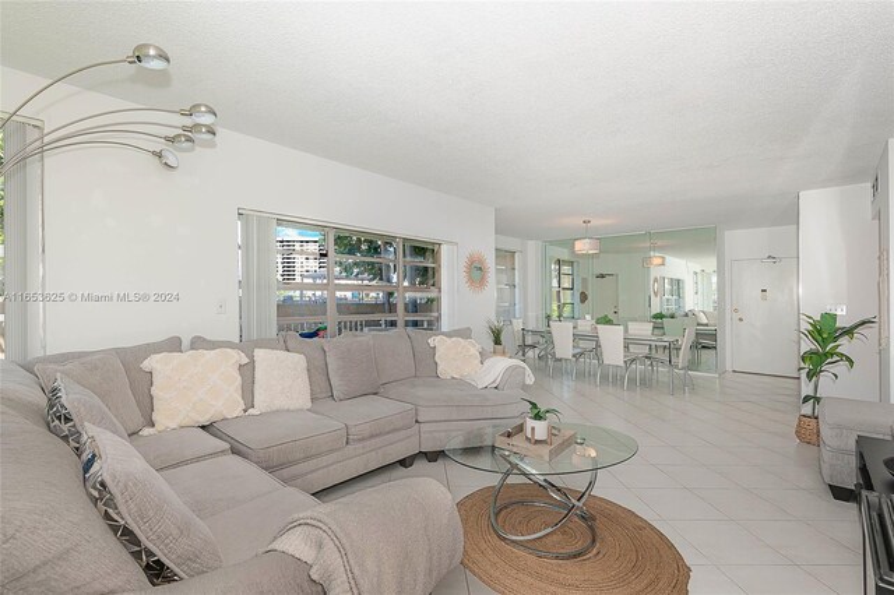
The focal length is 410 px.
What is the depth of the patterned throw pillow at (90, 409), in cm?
144.3
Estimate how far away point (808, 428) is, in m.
3.684
